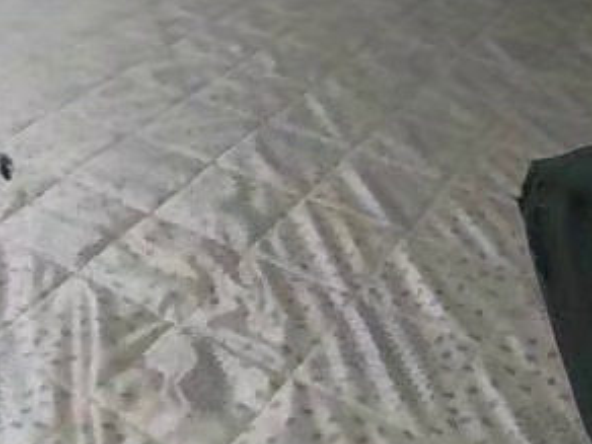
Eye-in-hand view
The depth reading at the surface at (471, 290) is 65.1 cm.
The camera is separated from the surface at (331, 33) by 100.6 cm.
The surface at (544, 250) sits 10.7 cm from the camera.
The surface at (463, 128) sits 84.7 cm from the camera.
